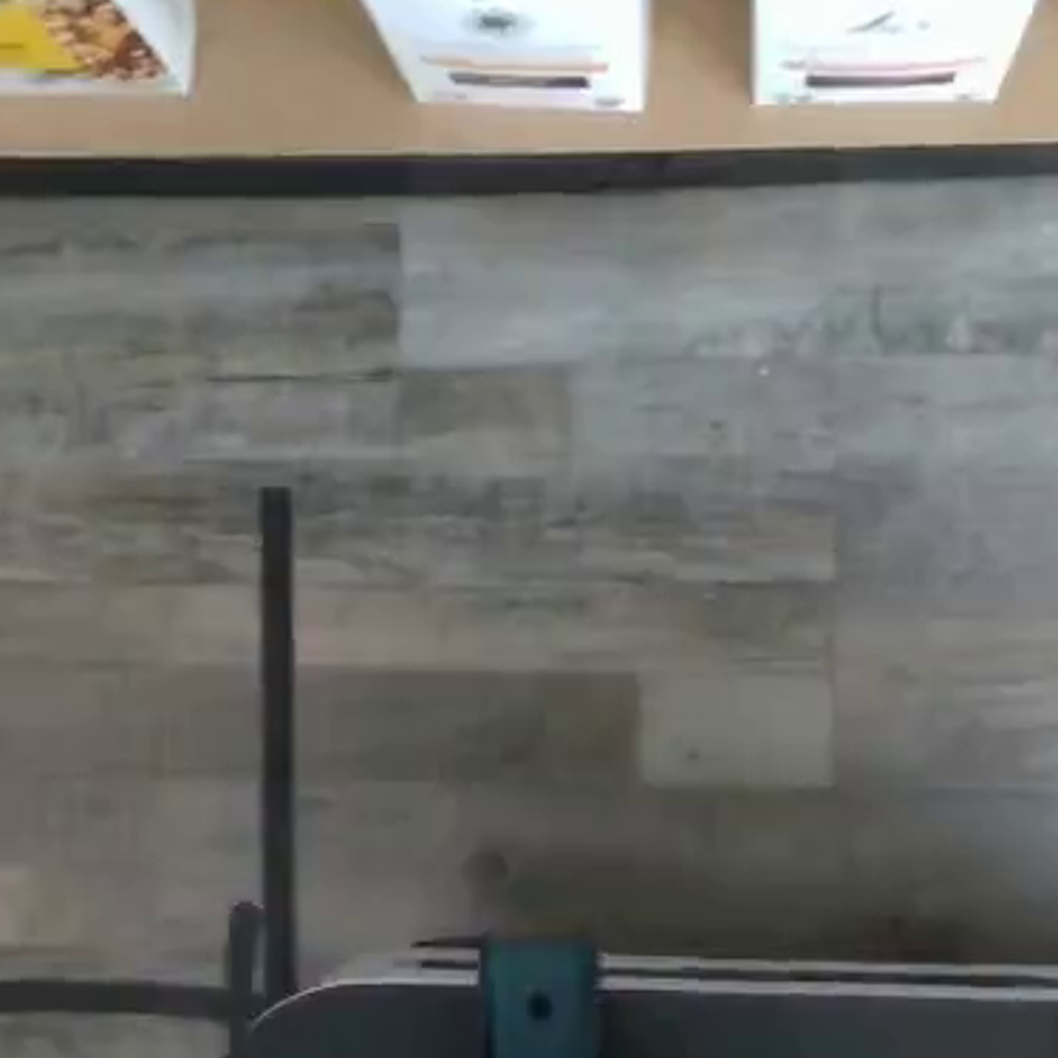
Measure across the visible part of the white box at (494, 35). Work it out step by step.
Actual size ≈ 12.3 cm
Opposite edges: (383, 35), (646, 35)
Size in pixels = 646 - 383 = 263 px
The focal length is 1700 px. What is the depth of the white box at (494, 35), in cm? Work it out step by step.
Depth = focal length * actual size / size in pixels = 1700 * 12.3 / 263 = 79.5 cm
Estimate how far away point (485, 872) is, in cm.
95.8
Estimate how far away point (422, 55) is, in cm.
82.8
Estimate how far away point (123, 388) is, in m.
1.00
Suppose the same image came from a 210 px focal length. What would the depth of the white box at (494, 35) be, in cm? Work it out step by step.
Depth = focal length * actual size / size in pixels = 210 * 12.3 / 263 = 9.8 cm
